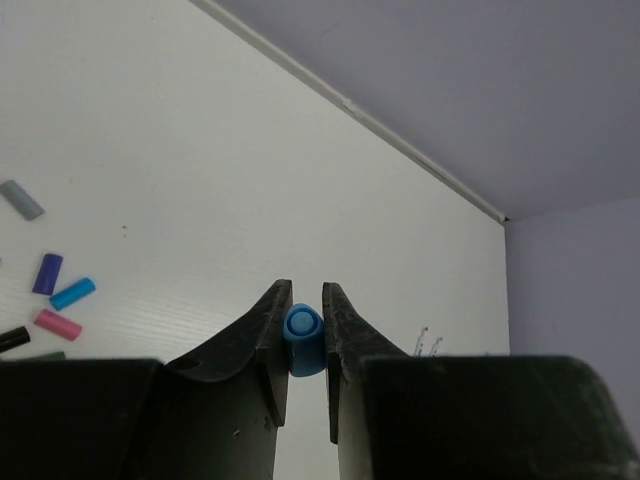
Query: In three-dimensional space, how far apart are pixel <484, 39> and pixel <476, 71>? Roughly is fine. Reply in plain English.
Result: The straight-line distance between pixel <484, 39> and pixel <476, 71> is 2 in.
Query: Tell me the distance between pixel <251, 196> and pixel <616, 194>. Roughly is fine. Reply in plain English.
Result: distance from pixel <251, 196> to pixel <616, 194> is roughly 29 in
Query: Find the distance between pixel <586, 80> and the camera. Roughly is fine. Reply in plain English.
Result: The distance between the lens and pixel <586, 80> is 20 in.
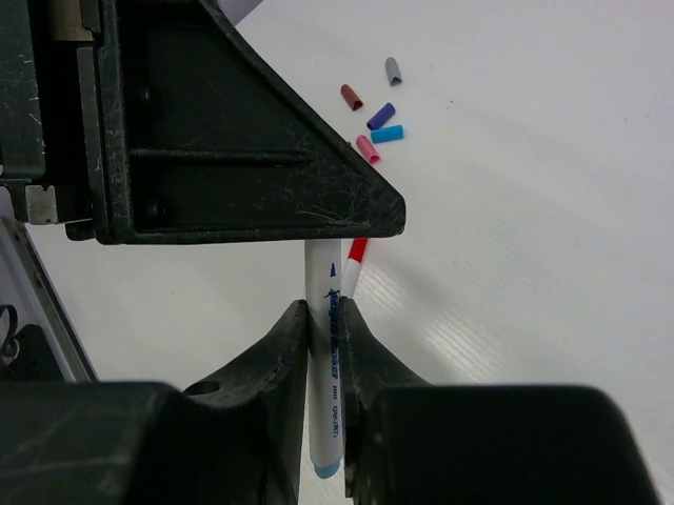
Query: In three-dimensional space, how far apart are pixel <600, 28> and pixel <653, 235>? Roughly is fine. Reply in plain English.
Result: The straight-line distance between pixel <600, 28> and pixel <653, 235> is 8 in.
Query: Tell me the distance between pixel <452, 85> and pixel <146, 322>. Roughly is fine. Reply in plain English.
Result: distance from pixel <452, 85> to pixel <146, 322> is roughly 15 in
Query: Find the distance between pixel <600, 28> and the camera. Roughly is fine. Reply in plain English.
Result: The distance between the lens and pixel <600, 28> is 15 in.
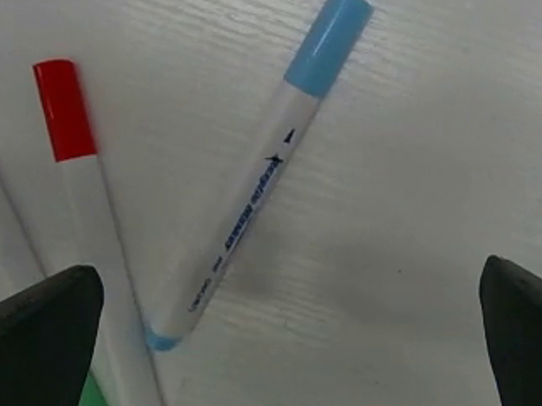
Query: In three-dimensional space, how far apart are pixel <175, 178> and pixel <502, 329>? Roughly is fine. Reply in plain English.
Result: The straight-line distance between pixel <175, 178> and pixel <502, 329> is 4 in.
Query: Tell me the distance between pixel <282, 98> and pixel <299, 185>. Roughly is fine. Reply in plain English.
Result: distance from pixel <282, 98> to pixel <299, 185> is roughly 1 in
Query: Find the distance between pixel <282, 98> and the camera. Roughly is fine. Reply in plain English.
Result: The distance between the lens and pixel <282, 98> is 8 in.
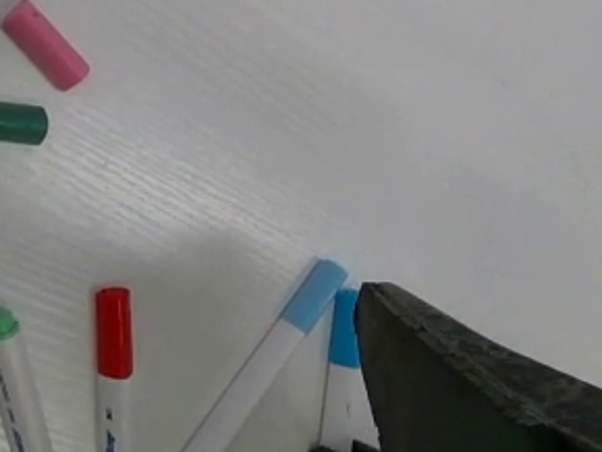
Query: In three-dimensional space, how far apart are pixel <94, 123> and pixel <596, 110>? Roughly is fine. Reply in plain English.
Result: The straight-line distance between pixel <94, 123> and pixel <596, 110> is 10 in.
Query: Tell me the distance between pixel <422, 233> and pixel <571, 137>. Roughly is fine. Reply in plain English.
Result: distance from pixel <422, 233> to pixel <571, 137> is roughly 4 in
Query: Find the distance between pixel <422, 233> and the camera. Roughly is fine. Reply in plain English.
Result: The distance between the lens and pixel <422, 233> is 14 in.
